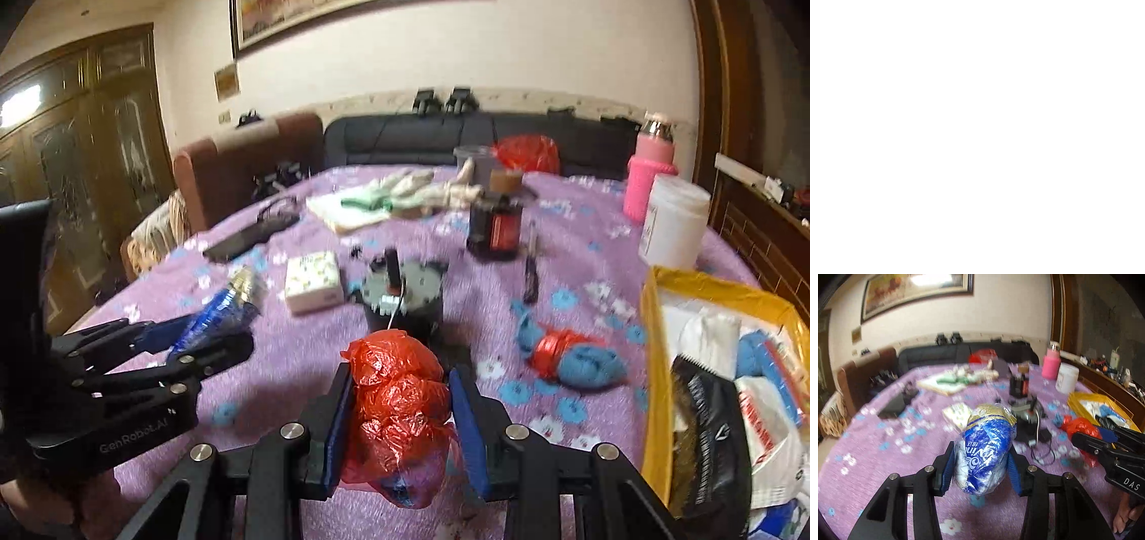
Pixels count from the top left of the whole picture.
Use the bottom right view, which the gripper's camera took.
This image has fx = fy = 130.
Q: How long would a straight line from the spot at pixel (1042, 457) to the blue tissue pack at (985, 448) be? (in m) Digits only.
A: 0.143
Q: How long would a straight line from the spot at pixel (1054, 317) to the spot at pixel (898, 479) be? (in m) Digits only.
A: 1.967
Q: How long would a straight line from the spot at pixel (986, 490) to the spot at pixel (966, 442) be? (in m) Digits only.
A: 0.045
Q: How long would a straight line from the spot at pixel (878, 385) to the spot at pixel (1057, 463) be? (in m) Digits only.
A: 1.524
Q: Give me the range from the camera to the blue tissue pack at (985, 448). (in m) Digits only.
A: 0.097
